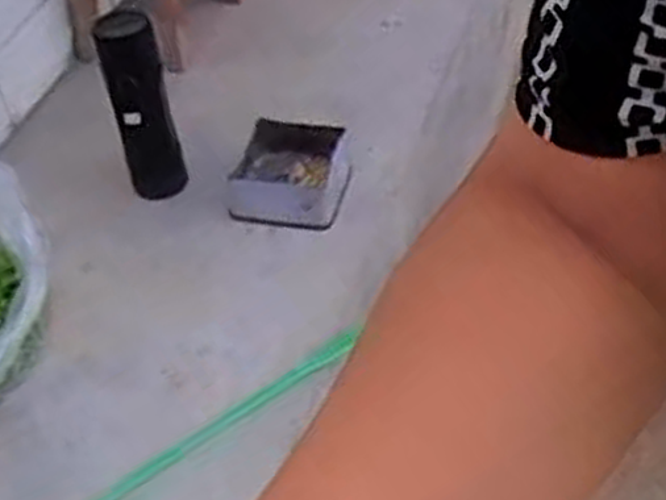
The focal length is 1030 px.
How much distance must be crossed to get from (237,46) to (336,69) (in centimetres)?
14.3

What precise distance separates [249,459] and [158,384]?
0.135 meters

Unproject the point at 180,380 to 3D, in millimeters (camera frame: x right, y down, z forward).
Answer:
(-147, 127, 989)

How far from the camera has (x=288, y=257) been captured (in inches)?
43.55

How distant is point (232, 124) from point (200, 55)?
157mm

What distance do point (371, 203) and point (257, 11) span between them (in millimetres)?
436

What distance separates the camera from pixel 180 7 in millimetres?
1460

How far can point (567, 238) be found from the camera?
0.294 meters

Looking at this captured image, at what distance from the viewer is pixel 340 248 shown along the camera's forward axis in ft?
3.661

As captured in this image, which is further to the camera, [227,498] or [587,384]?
[227,498]

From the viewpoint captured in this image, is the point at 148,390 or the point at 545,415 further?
the point at 148,390

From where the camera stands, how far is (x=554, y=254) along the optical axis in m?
0.297

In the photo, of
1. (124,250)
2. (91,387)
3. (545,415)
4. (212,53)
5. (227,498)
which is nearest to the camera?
(545,415)

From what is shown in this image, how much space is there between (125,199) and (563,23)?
0.982 meters

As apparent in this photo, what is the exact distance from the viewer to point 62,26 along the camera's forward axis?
1.394 metres

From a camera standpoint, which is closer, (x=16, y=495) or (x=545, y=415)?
(x=545, y=415)

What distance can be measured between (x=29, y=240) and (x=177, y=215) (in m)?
0.221

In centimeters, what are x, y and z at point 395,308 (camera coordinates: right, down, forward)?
(2.0, 1.9, 33.3)

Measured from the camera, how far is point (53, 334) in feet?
3.289

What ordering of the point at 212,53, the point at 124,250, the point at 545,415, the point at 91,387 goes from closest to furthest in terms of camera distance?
the point at 545,415, the point at 91,387, the point at 124,250, the point at 212,53

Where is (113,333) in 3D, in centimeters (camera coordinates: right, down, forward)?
(-21.6, 8.3, 101.4)

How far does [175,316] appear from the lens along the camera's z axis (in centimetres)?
104.2

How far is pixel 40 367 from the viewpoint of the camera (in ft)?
3.204
